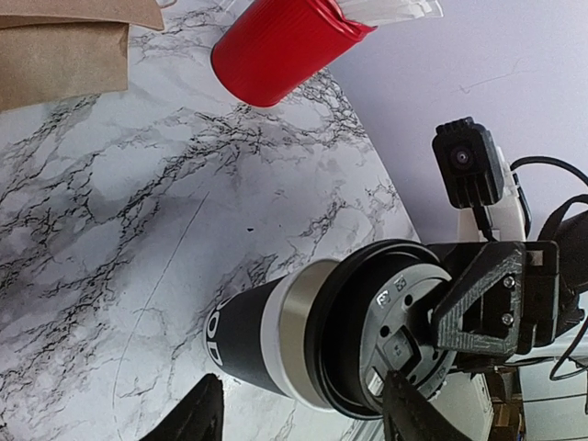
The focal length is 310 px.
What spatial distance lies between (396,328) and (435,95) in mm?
477

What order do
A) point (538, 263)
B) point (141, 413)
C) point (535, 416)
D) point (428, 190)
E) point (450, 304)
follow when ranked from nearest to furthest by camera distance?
1. point (450, 304)
2. point (538, 263)
3. point (141, 413)
4. point (428, 190)
5. point (535, 416)

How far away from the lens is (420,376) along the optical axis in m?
0.126

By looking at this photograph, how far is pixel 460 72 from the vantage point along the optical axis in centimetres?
42.2

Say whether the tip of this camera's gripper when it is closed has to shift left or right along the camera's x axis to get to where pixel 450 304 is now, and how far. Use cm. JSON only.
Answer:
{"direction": "right", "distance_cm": 6.5}

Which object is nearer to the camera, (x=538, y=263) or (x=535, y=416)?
(x=538, y=263)

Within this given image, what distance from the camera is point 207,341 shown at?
21.2 cm

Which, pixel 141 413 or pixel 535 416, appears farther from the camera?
pixel 535 416

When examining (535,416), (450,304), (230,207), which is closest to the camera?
(450,304)

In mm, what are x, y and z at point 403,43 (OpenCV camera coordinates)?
(180, -317, 453)

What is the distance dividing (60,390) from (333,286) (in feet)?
0.601

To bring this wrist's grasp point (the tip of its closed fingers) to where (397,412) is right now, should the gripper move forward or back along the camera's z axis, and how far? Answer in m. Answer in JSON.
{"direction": "back", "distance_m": 0.017}

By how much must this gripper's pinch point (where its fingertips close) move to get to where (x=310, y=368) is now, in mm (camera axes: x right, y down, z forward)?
(4, 5, 25)

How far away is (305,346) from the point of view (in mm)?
121

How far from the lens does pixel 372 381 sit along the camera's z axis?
11.0 centimetres

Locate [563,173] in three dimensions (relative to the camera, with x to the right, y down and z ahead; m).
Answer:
(0.447, -0.090, 0.388)

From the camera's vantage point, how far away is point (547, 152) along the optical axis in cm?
38.8

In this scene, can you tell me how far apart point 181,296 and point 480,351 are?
0.201 meters

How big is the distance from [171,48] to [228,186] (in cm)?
16.4

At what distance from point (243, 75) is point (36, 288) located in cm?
26.7

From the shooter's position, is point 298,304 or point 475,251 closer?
point 298,304

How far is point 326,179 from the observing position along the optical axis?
1.246 ft

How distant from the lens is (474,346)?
0.420ft

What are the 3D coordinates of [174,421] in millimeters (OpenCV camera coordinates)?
(-32, 49, 63)

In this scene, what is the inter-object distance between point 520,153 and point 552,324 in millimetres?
398

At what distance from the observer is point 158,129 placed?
23.9 centimetres

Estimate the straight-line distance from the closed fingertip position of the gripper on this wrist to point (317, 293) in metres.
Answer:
0.042
